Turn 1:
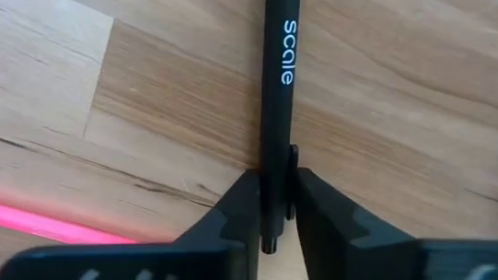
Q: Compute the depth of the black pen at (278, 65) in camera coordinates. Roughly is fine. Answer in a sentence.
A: Relative to the camera, the black pen at (278, 65) sits at a depth of 9 centimeters.
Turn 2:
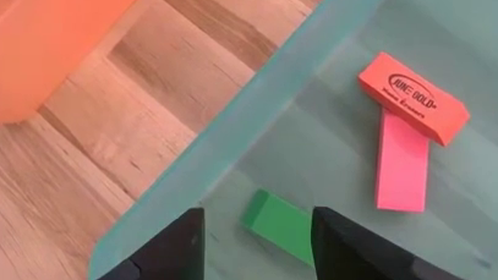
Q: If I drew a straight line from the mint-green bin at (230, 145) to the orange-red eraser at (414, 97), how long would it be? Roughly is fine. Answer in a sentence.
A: A straight line from the mint-green bin at (230, 145) to the orange-red eraser at (414, 97) would be 9 centimeters long.
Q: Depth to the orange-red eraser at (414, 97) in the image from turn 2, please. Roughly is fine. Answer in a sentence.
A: The depth of the orange-red eraser at (414, 97) in the image from turn 2 is 19 centimeters.
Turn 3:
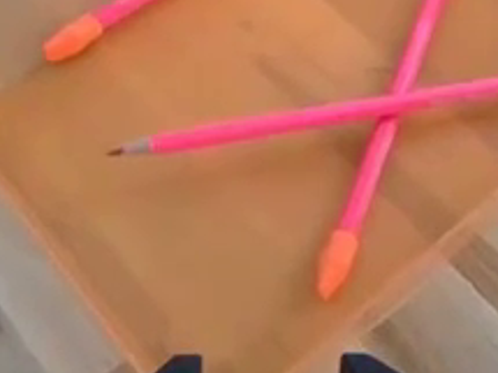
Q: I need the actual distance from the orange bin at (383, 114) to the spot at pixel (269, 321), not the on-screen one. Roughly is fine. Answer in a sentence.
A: Going straight from the orange bin at (383, 114) to the spot at pixel (269, 321) covers 9 centimeters.
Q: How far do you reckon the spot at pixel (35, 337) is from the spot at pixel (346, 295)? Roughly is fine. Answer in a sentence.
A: The distance separating the spot at pixel (35, 337) and the spot at pixel (346, 295) is roughly 11 centimeters.
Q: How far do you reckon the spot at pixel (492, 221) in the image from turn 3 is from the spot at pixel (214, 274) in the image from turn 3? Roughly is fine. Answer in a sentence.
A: The segment joining the spot at pixel (492, 221) in the image from turn 3 and the spot at pixel (214, 274) in the image from turn 3 has a length of 10 centimeters.
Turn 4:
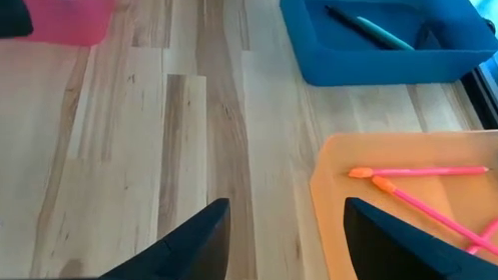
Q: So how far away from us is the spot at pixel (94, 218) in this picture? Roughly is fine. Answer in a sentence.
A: The spot at pixel (94, 218) is at a depth of 29 centimeters.
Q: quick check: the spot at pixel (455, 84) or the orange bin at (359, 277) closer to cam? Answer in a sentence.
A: The nearer to the camera, of the spot at pixel (455, 84) and the orange bin at (359, 277), is the orange bin at (359, 277).
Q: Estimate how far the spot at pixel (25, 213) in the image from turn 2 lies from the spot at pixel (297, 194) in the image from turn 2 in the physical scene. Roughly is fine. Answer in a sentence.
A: Between the spot at pixel (297, 194) in the image from turn 2 and the spot at pixel (25, 213) in the image from turn 2, the distance is 14 centimeters.
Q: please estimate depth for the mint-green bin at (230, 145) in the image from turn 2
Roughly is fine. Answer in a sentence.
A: The mint-green bin at (230, 145) in the image from turn 2 lies at roughly 20 centimeters from the camera.
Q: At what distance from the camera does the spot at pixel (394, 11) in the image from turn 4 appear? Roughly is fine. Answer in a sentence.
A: Looking through the camera, the spot at pixel (394, 11) in the image from turn 4 is about 52 centimeters away.
